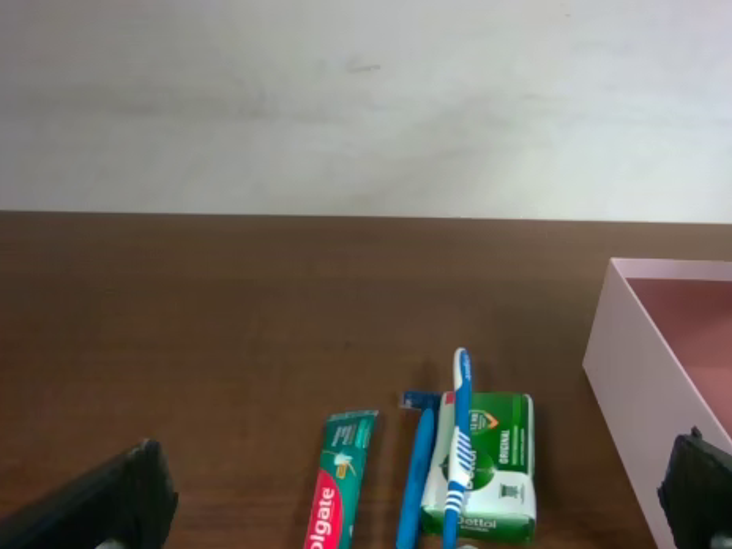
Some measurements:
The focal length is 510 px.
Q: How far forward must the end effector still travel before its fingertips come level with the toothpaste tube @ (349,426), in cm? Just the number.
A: 17.1
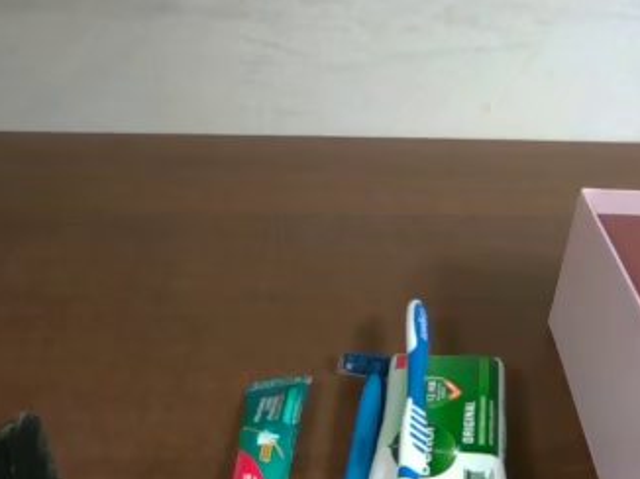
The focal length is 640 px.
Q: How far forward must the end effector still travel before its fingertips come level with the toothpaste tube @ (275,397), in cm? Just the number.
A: 17.1
